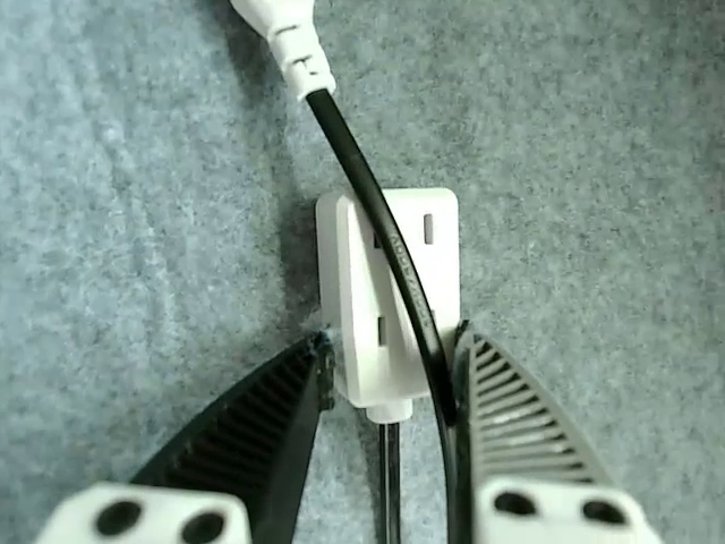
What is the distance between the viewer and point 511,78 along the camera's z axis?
0.546 feet

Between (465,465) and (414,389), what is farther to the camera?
(414,389)

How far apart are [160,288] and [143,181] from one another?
0.027 meters

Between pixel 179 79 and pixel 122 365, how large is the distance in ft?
0.239

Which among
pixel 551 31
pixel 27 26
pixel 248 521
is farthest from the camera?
pixel 551 31

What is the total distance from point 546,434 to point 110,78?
0.406 ft

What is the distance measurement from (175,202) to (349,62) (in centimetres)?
6.3

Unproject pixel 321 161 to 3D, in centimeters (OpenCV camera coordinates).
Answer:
(-1.2, -3.1, 14.3)

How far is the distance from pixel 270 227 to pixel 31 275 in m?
0.057

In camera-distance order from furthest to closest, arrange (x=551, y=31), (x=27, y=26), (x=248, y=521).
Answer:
1. (x=551, y=31)
2. (x=27, y=26)
3. (x=248, y=521)

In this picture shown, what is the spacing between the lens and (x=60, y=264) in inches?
4.83

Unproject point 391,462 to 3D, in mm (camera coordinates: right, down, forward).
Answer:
(9, 58, 157)

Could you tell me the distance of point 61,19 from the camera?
11.8cm

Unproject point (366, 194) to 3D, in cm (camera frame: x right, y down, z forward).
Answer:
(0.1, -1.7, 11.5)

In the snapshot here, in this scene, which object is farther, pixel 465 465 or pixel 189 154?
pixel 189 154

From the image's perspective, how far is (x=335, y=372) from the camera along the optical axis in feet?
0.425

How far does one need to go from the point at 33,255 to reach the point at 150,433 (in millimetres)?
52

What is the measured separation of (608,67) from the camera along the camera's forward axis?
0.180 meters

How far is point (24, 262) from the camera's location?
120 millimetres

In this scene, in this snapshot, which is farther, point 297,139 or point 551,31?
point 551,31

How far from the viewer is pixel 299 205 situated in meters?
0.142

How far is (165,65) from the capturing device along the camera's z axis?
0.416ft

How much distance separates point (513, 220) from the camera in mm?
172
